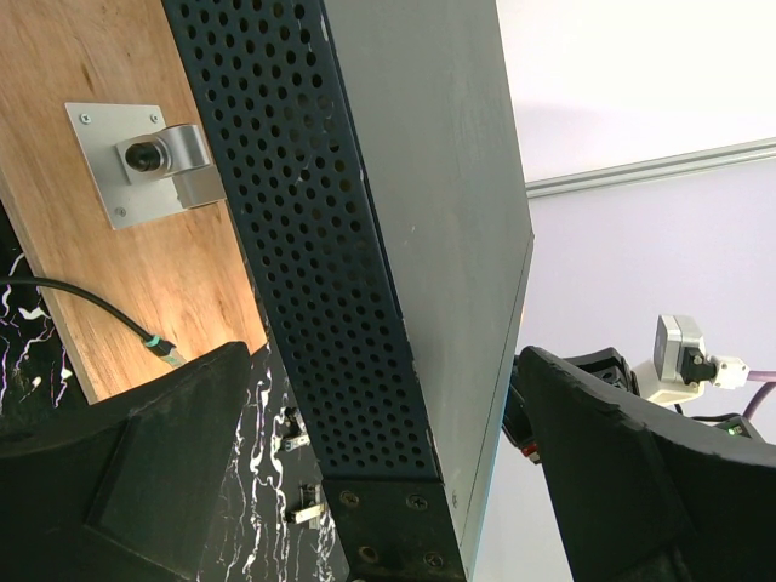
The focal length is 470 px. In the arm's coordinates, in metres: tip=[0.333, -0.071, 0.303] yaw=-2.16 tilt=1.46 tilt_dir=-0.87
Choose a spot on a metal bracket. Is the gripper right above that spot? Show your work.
Metal bracket: pixel (152, 170)
Spot straight below the gripper: (383, 356)
Error right in the image ≈ 0.086 m (measured in the arm's xy plane; from this camera angle, the point appears left of the landing spot)
Error up in the image ≈ 0.202 m
Image right, in the arm's axes = (cos(yaw), sin(yaw)) = (cos(-2.16), sin(-2.16)) = (-0.556, -0.831)
Image up, in the arm's axes = (-sin(yaw), cos(yaw)) = (0.831, -0.556)
Move = error right × image right + error up × image up = 0.086 × (-0.556, -0.831) + 0.202 × (0.831, -0.556) = (0.120, -0.184) m
New position = tip + move = (0.333, -0.071) + (0.120, -0.184) = (0.453, -0.255) m
Length of the move = √(0.120² + (-0.184)²) = 0.220 m
Lined up (within 0.02 m)? 0.220 ≥ 0.02, so no
